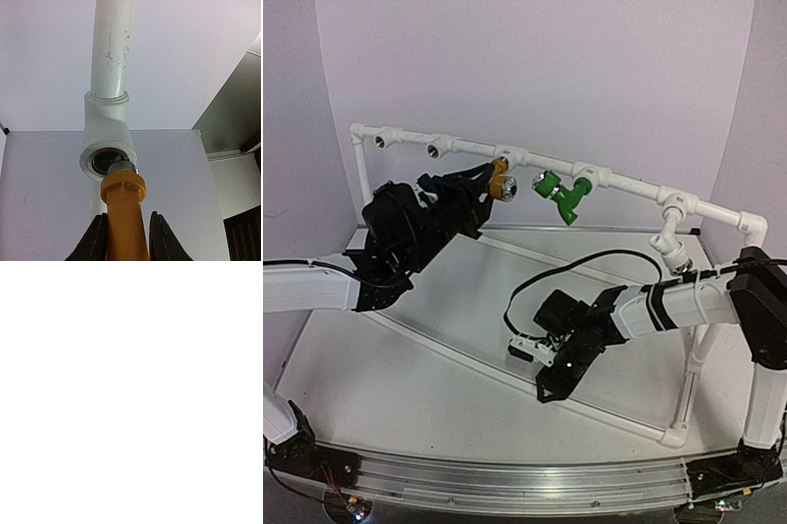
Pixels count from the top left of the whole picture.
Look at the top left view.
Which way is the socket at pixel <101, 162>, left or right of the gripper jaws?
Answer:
Looks like left.
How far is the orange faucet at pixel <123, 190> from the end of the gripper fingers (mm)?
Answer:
My estimate: 18 mm.
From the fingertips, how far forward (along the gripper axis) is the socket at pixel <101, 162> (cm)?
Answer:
Still 3.5 cm.
